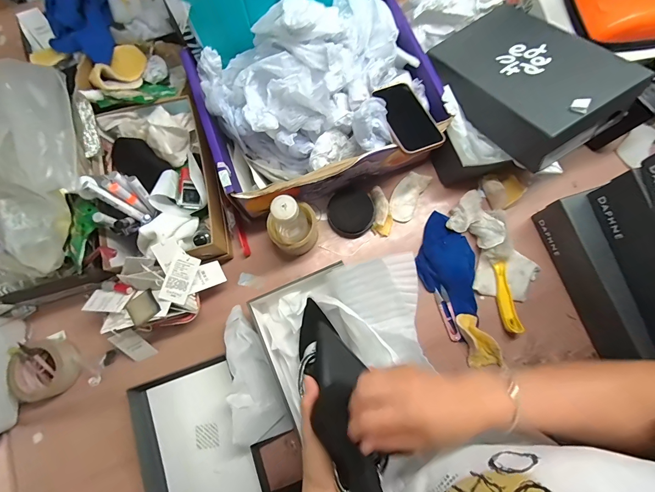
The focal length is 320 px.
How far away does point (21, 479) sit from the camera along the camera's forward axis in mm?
566

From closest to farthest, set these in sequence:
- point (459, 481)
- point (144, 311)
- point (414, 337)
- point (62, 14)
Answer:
point (459, 481) → point (414, 337) → point (144, 311) → point (62, 14)

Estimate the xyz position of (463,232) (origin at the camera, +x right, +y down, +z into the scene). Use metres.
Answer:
(0.265, -0.026, 0.629)

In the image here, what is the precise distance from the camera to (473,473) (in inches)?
11.32

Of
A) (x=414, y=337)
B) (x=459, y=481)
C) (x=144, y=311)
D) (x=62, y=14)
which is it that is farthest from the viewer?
(x=62, y=14)

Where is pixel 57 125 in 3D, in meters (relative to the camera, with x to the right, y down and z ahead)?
(-0.423, -0.189, 0.505)

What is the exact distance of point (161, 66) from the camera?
624 millimetres

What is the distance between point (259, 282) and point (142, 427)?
316 mm

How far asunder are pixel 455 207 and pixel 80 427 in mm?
809

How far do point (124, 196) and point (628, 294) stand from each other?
0.83 meters

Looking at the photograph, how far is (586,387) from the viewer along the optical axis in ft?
0.98

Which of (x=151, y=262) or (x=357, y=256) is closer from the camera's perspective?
(x=151, y=262)

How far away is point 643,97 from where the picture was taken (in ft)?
1.86

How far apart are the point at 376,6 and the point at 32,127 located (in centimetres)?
57.6

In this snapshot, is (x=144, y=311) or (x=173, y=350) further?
(x=173, y=350)

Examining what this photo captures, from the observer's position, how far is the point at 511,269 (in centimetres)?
61.6

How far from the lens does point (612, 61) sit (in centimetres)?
49.0

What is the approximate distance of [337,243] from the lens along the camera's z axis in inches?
25.58

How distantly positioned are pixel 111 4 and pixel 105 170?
0.33 metres

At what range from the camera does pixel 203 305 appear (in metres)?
0.62

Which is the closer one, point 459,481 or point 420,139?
point 459,481

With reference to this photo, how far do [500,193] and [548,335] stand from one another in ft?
0.91

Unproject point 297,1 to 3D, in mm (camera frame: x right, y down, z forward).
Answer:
(-45, -358, 474)
